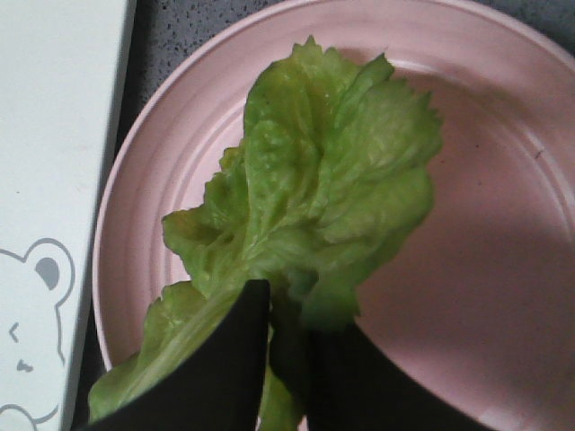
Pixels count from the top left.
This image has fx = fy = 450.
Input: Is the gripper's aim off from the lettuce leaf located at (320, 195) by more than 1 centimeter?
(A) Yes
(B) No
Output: (A) Yes
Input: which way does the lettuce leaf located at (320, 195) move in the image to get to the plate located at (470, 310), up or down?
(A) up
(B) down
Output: (B) down
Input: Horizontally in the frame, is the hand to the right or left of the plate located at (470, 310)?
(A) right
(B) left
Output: (B) left
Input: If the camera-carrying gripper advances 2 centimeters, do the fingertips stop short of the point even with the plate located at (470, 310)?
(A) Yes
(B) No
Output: (A) Yes
